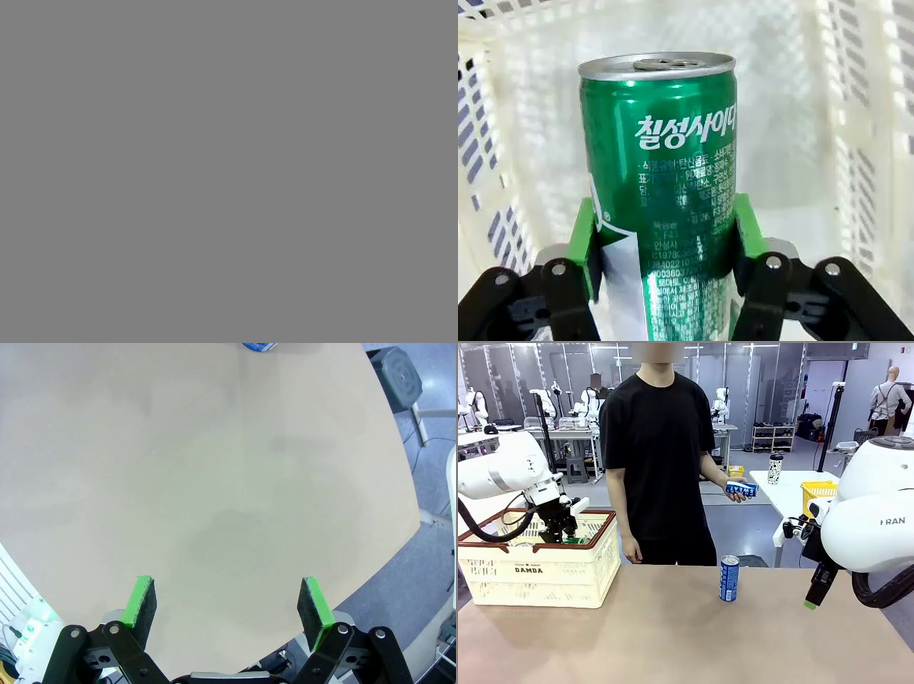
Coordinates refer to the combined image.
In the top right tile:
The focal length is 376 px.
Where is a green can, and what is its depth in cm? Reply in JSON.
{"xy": [660, 160], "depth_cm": 10.4}
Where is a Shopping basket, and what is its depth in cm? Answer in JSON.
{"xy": [461, 16], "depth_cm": 17.0}
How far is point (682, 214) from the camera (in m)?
0.11
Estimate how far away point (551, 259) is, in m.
0.10
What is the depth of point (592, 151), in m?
0.11
